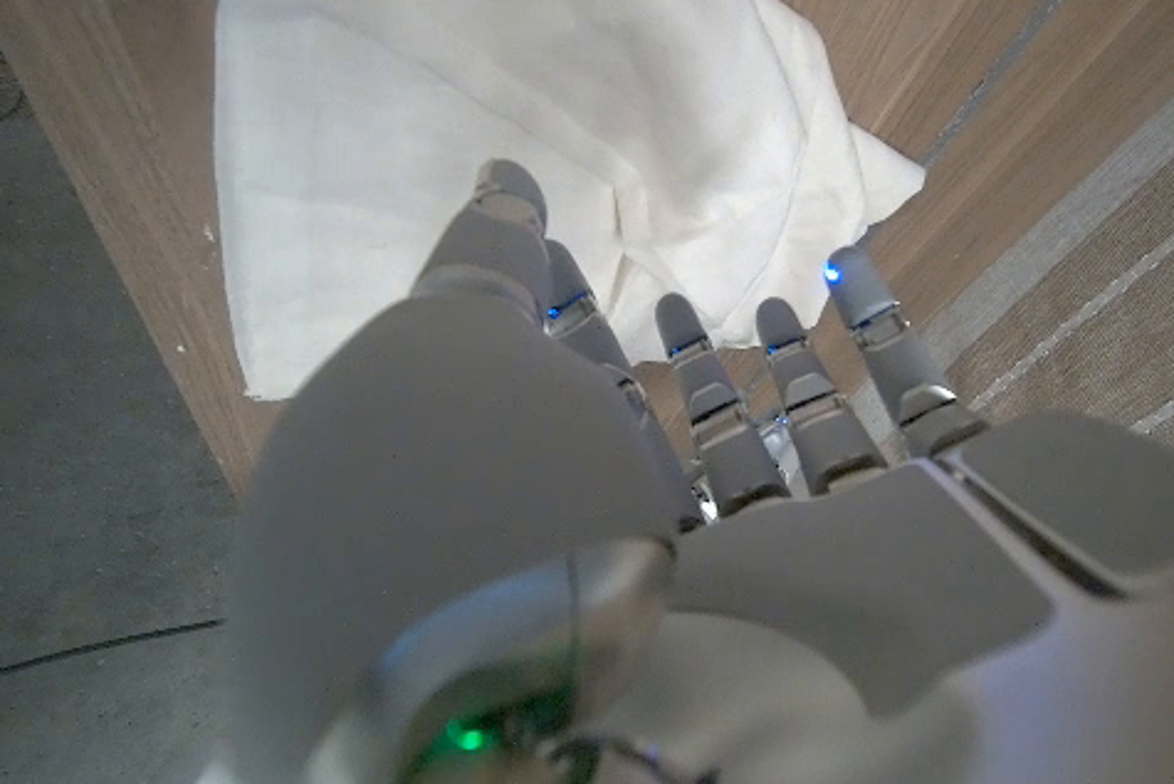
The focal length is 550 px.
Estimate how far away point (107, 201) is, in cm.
20.8
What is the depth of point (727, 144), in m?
0.241
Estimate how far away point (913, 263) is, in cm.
54.0
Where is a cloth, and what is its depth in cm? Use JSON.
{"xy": [552, 38], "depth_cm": 20.5}
